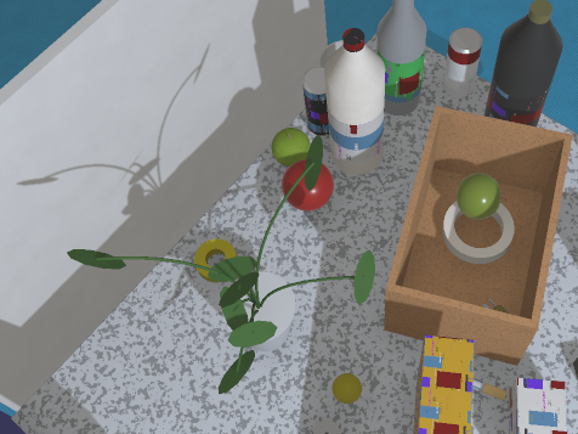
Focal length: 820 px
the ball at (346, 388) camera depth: 1.2m.
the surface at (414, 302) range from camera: 1.1m.
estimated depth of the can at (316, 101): 1.3m.
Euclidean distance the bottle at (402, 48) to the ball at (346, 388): 0.5m.
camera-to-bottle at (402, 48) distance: 1.2m.
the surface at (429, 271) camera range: 1.3m.
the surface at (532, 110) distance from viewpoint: 1.2m.
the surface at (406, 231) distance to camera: 1.1m.
